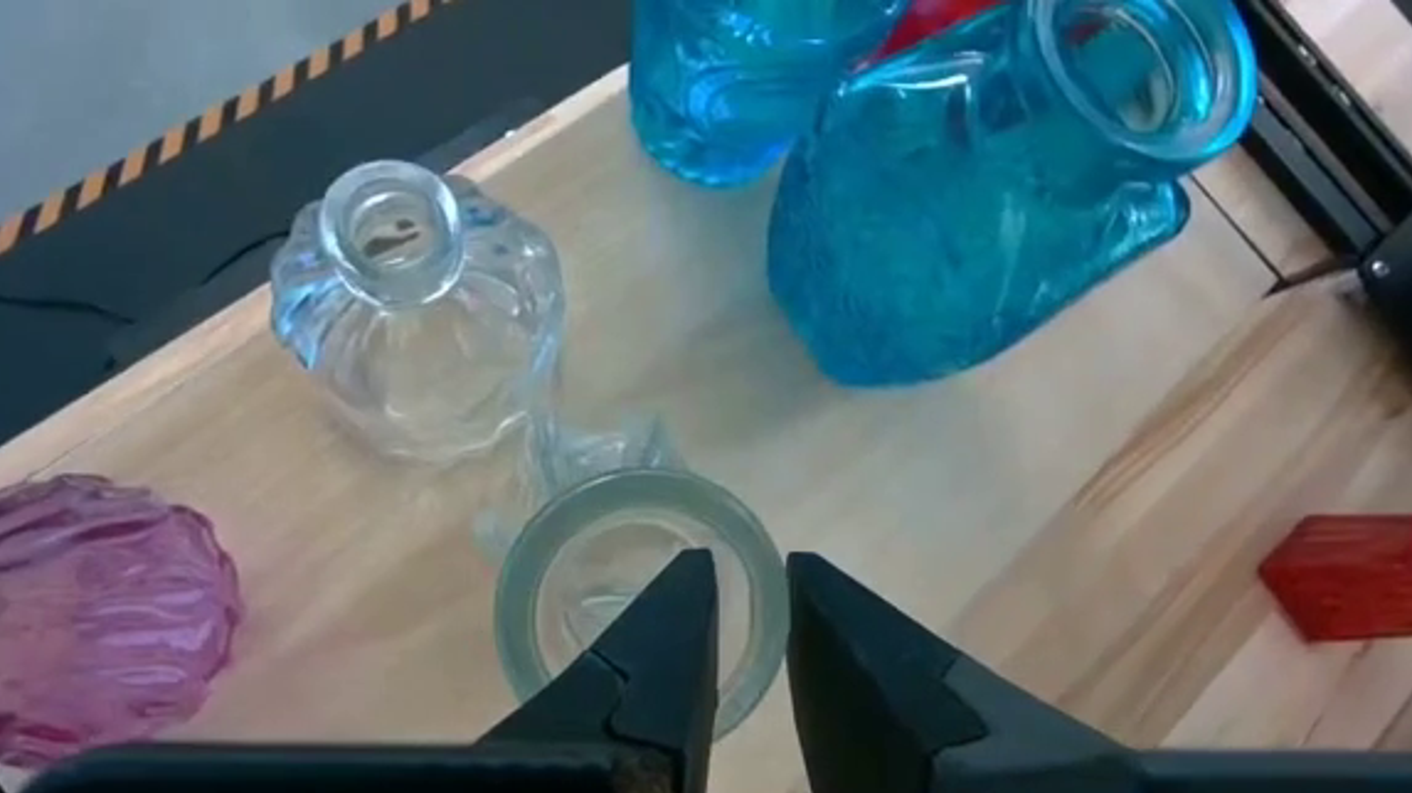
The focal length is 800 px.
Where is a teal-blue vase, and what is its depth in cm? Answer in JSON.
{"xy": [979, 185], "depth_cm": 15.8}
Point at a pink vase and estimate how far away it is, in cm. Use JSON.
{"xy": [65, 589], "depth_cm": 14.2}
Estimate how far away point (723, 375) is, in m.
0.243
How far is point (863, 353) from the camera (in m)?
0.209
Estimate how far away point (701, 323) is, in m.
0.245
